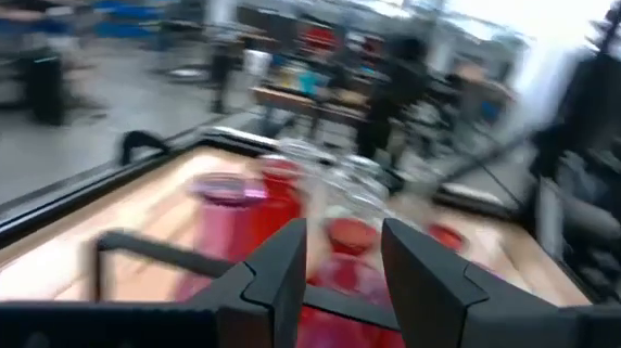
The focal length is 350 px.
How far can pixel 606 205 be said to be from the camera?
73.7 cm

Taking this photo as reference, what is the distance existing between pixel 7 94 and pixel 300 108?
3.161m

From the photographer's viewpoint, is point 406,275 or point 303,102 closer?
point 406,275

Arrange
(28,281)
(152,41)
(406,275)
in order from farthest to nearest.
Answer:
(152,41)
(28,281)
(406,275)

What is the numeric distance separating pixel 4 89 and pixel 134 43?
5.624ft

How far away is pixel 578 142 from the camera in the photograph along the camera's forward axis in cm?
71.6

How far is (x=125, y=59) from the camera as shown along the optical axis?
183.17 inches

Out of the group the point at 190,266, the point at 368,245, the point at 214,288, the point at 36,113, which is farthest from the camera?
the point at 36,113

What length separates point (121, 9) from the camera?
4.468m

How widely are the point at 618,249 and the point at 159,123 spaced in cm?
387.7

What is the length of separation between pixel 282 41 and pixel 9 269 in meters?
4.449

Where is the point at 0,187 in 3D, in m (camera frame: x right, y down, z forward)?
(-1.815, 0.076, 2.074)

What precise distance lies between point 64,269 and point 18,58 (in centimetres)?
382.8

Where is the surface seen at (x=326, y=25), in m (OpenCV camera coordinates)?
(0.190, -1.781, 4.192)

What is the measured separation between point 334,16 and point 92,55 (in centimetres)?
307.0

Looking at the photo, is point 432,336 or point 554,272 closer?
point 432,336

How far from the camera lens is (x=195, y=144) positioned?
78.1 cm

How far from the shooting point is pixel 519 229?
0.716m

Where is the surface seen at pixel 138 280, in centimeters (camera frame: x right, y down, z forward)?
(-17.9, 11.0, 36.7)

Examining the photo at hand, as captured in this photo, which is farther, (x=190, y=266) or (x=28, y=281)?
(x=28, y=281)

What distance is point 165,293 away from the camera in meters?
0.358

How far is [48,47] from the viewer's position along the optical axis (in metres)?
3.430

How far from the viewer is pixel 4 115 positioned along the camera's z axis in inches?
123.04
